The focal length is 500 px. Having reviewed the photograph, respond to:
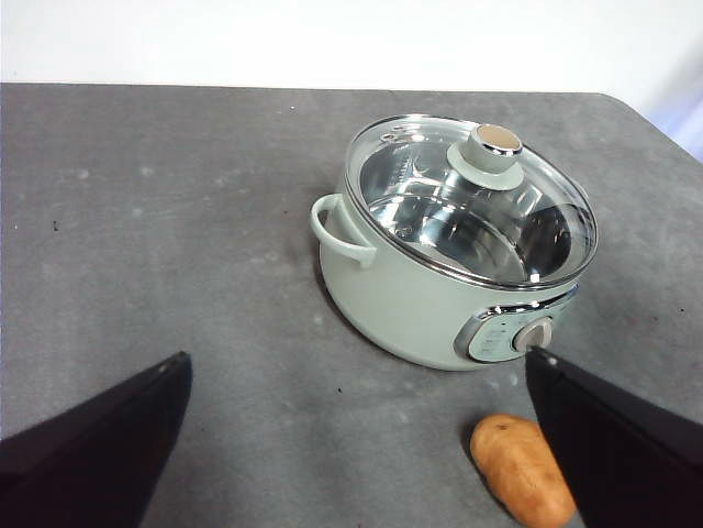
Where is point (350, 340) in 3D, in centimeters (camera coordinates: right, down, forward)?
(-0.8, 7.3, 48.2)

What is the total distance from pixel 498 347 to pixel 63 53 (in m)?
0.639

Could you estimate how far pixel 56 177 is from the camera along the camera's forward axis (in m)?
0.538

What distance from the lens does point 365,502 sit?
0.382 metres

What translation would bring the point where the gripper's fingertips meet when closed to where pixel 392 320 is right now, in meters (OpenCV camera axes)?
(0.028, 0.021, 0.294)

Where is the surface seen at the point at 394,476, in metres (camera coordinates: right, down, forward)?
(0.028, 0.170, 0.401)

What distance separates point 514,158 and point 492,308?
0.128 meters

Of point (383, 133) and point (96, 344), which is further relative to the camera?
point (383, 133)

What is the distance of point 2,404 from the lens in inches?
14.54

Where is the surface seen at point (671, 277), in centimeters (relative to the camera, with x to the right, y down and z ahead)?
(41.9, 1.7, 67.4)

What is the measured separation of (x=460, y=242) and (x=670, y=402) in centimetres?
27.2

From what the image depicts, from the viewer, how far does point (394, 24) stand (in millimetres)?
793

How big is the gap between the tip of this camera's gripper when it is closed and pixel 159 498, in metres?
0.294

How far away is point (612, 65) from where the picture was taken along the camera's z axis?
3.430ft

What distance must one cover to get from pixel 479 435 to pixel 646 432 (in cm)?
34.6

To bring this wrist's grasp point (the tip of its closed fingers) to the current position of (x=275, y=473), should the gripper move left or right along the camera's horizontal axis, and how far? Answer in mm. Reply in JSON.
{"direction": "left", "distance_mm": 64}

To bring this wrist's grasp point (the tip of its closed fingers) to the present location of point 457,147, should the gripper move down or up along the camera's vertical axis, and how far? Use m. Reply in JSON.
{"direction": "up", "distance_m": 0.132}

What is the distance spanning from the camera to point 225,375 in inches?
16.79

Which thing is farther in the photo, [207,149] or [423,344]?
[207,149]

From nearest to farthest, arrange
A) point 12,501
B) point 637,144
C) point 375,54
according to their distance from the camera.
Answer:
point 12,501 < point 375,54 < point 637,144

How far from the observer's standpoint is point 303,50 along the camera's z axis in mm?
765

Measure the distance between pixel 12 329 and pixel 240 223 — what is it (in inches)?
9.14

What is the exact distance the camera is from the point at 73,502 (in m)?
0.085

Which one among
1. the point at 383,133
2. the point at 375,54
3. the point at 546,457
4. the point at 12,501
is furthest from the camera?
the point at 375,54

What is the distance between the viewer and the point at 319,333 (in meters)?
0.479

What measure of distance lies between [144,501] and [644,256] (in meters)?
0.734

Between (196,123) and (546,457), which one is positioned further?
(196,123)
